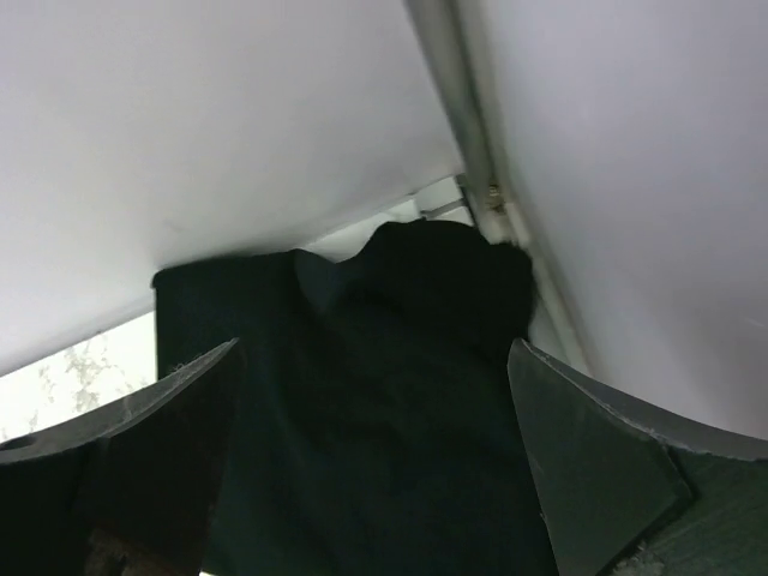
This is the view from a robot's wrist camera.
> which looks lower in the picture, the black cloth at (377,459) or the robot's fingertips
the black cloth at (377,459)
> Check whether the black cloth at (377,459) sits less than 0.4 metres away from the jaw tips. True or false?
true
